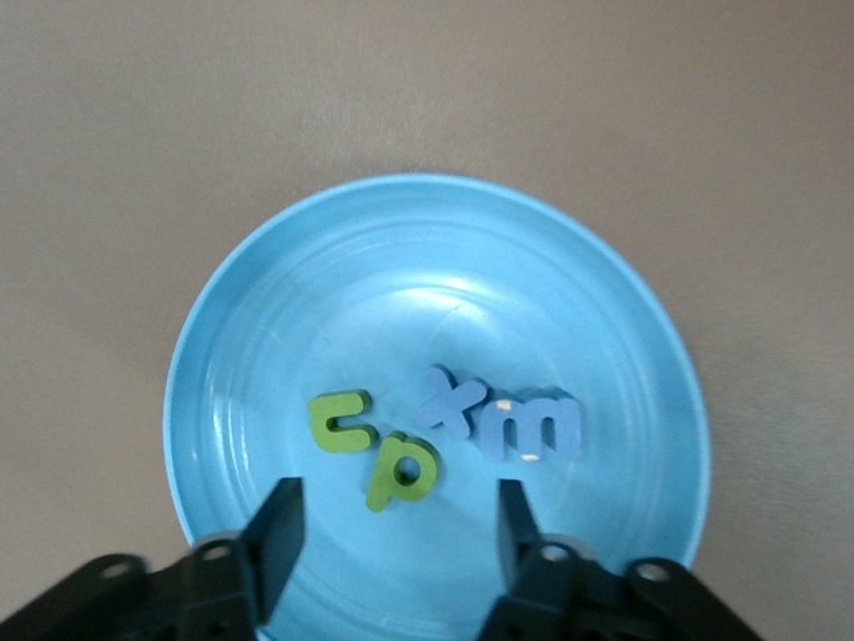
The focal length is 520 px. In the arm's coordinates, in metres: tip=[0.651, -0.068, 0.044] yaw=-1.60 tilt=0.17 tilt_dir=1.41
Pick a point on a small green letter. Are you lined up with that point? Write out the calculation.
Small green letter: at (390, 484)
Going straight down, the gripper lands at: (420, 480)
Error right in the image ≈ -0.012 m
Error up in the image ≈ -0.001 m
Image right, in the arm's axes = (cos(yaw), sin(yaw)) = (cos(-1.60), sin(-1.60)) = (-0.029, -1.000)
Image up, in the arm's axes = (-sin(yaw), cos(yaw)) = (1.000, -0.029)
Move = error right × image right + error up × image up = -0.012 × (-0.029, -1.000) + (-0.001) × (1.000, -0.029) = (-0.001, 0.012) m
Goal = tip + move = (0.651, -0.068) + (-0.001, 0.012) = (0.650, -0.056) m
Distance to move = √((-0.001)² + 0.012²) = 0.012 m
Lined up (within 0.02 m)? 0.012 < 0.02, so yes
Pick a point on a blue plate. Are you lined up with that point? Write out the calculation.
Blue plate: at (387, 277)
Going straight down, the gripper lands at: (420, 480)
Error right in the image ≈ -0.012 m
Error up in the image ≈ 0.079 m
Image right, in the arm's axes = (cos(yaw), sin(yaw)) = (cos(-1.60), sin(-1.60)) = (-0.029, -1.000)
Image up, in the arm's axes = (-sin(yaw), cos(yaw)) = (1.000, -0.029)
Move = error right × image right + error up × image up = -0.012 × (-0.029, -1.000) + 0.079 × (1.000, -0.029) = (0.079, 0.010) m
Goal = tip + move = (0.651, -0.068) + (0.079, 0.010) = (0.730, -0.058) m
Distance to move = √(0.079² + 0.010²) = 0.080 m
Lined up (within 0.02 m)? 0.080 ≥ 0.02, so no
